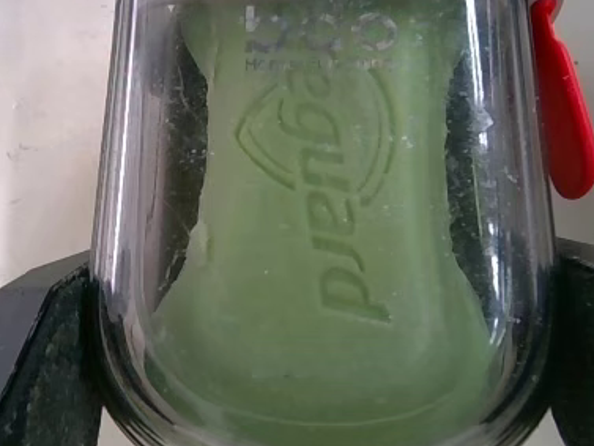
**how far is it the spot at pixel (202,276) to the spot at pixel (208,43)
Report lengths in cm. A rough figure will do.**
~3 cm

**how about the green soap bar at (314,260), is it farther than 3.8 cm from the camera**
yes

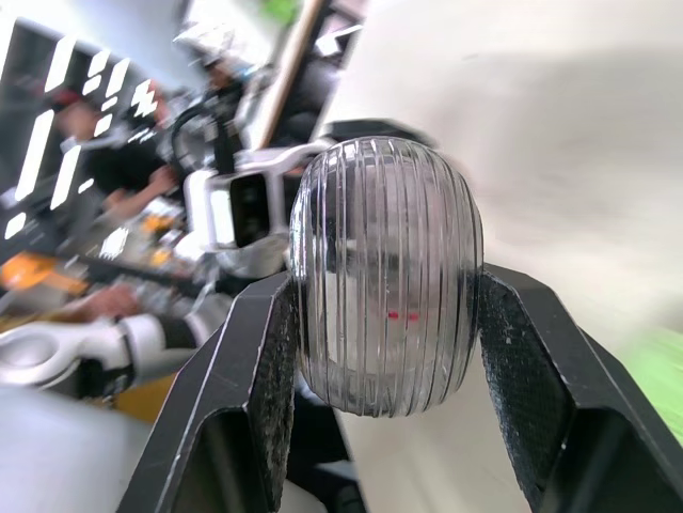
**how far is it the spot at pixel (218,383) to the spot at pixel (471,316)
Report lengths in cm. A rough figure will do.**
~6 cm

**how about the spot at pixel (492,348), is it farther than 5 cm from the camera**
yes

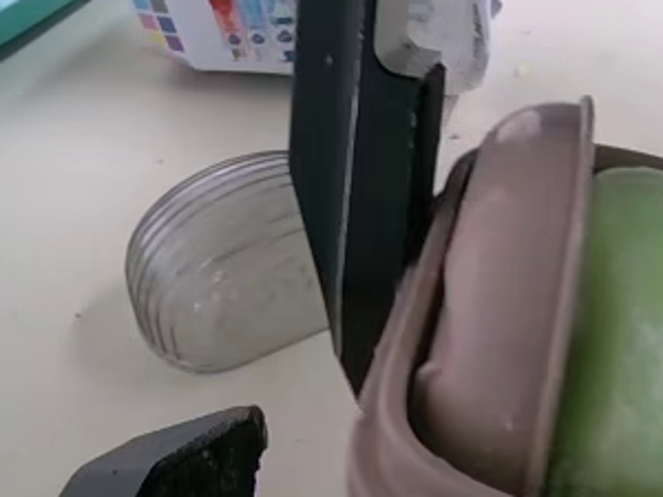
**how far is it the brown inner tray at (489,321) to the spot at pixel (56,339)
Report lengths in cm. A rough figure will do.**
~16 cm

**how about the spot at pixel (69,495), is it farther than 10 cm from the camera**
no

